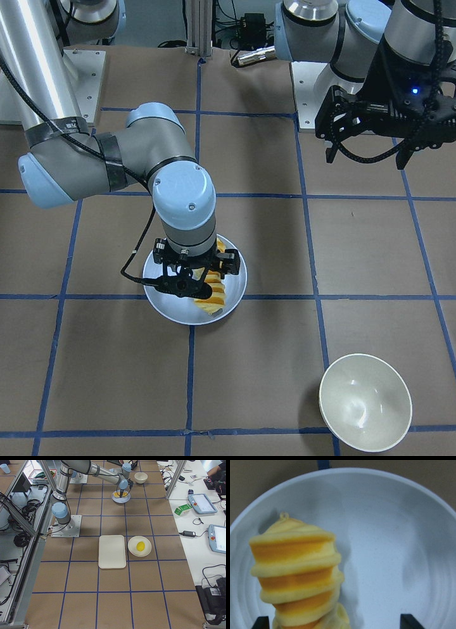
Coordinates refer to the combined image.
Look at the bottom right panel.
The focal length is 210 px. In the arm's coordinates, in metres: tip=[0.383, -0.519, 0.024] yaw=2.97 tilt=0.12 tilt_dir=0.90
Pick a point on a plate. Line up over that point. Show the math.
Plate: pixel (390, 547)
Spot straight below the gripper: (333, 621)
Offset right in the image ~ 0.045 m
Offset up in the image ~ 0.051 m
Image right, in the arm's axes = (cos(yaw), sin(yaw)) = (cos(2.97), sin(2.97)) = (-0.985, 0.171)
Image up, in the arm's axes = (-sin(yaw), cos(yaw)) = (-0.171, -0.985)
Move = offset right * image right + offset up * image up = 0.045 * (-0.985, 0.171) + 0.051 * (-0.171, -0.985) = (-0.053, -0.043) m
Goal = tip + move = (0.383, -0.519) + (-0.053, -0.043) = (0.330, -0.562) m
Length of the move = sqrt((-0.053)**2 + (-0.043)**2) = 0.068 m
Lined up already (within 0.02 m)? 0.068 >= 0.02, so no
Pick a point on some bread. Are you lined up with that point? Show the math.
Bread: pixel (298, 584)
Spot straight below the gripper: (333, 621)
Offset right in the image ~ -0.021 m
Offset up in the image ~ 0.041 m
Image right, in the arm's axes = (cos(yaw), sin(yaw)) = (cos(2.97), sin(2.97)) = (-0.985, 0.171)
Image up, in the arm's axes = (-sin(yaw), cos(yaw)) = (-0.171, -0.985)
Move = offset right * image right + offset up * image up = -0.021 * (-0.985, 0.171) + 0.041 * (-0.171, -0.985) = (0.014, -0.044) m
Goal = tip + move = (0.383, -0.519) + (0.014, -0.044) = (0.397, -0.563) m
Length of the move = sqrt(0.014**2 + (-0.044)**2) = 0.046 m
Lined up (within 0.02 m)? 0.046 >= 0.02, so no
